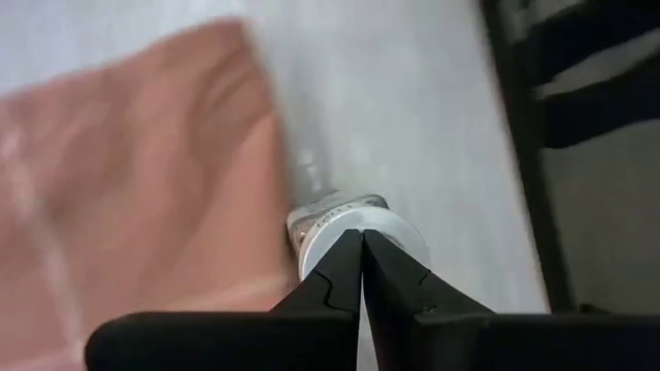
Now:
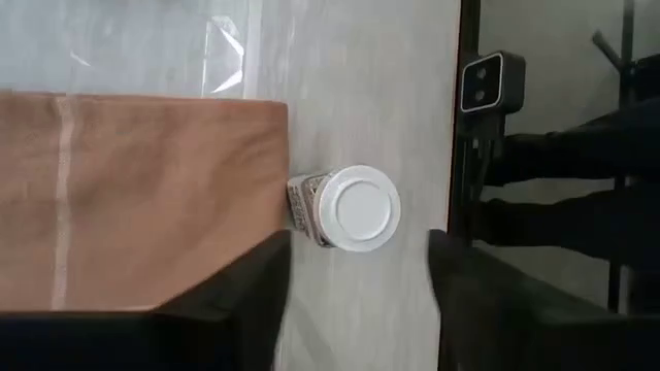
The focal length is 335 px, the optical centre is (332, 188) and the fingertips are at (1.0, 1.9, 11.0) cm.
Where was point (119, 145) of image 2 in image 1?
[68, 139]
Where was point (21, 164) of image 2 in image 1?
out of view
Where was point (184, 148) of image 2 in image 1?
[142, 118]
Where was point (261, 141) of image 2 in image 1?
[225, 74]
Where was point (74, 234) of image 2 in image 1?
[66, 255]
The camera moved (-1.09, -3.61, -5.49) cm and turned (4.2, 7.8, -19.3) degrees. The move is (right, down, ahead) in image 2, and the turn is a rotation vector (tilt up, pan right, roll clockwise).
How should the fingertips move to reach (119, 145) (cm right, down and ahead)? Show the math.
In image 1: (68, 139)
Lens distortion: small
Without the rotation = (68, 139) rotated by (-4.2, -7.8, 19.3) degrees = (24, 58)
Disparity in x = 24 - 119 = -95 px
Pixels from centre = 24 - 332 = -308 px
Depth = (focal length * move right - pixels from centre * move ahead) / disparity = (335 * (-1.09) - (-308) * (-5.49)) / (-95) = (-365.15 - 1690.92) / (-95) = -2056.07 / (-95) = 21.6 cm
Right of the camera = (x - centre x) * depth / focal length = (119 - 332) * 21.6 / 335 = -13.7 cm
Down from the camera = (y - centre y) * depth / focal length = (145 - 188) * 21.6 / 335 = -2.8 cm
From the fingertips = (right, down, depth) - fingertips = (-13.7, -2.8, 21.6) - (1.0, 1.9, 11.0) = (-14.7, -4.7, 10.6) cm
Would closing now pinch that exact spot? no
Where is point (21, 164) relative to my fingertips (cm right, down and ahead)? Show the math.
In image 1: out of view, so can't triangulate
Estimated depth ~ 20.4 cm
Right of the camera ~ -19.2 cm
Down from the camera ~ -1.5 cm
From the fingertips = (right, down, depth) - fingertips = (-19.2, -1.5, 20.4) - (1.0, 1.9, 11.0) = (-20.2, -3.4, 9.4) cm
Would closing now pinch that exact spot? no
